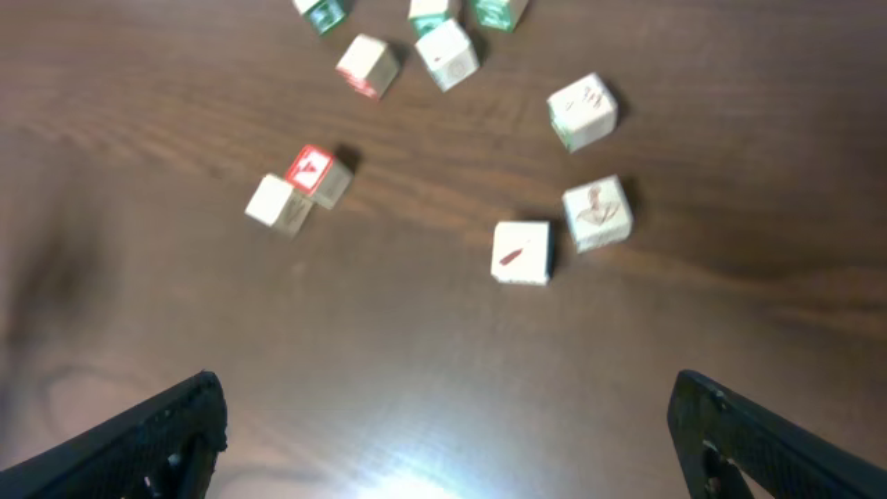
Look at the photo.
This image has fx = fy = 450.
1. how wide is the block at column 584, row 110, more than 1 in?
Yes
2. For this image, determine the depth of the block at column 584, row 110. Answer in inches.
10.6 in
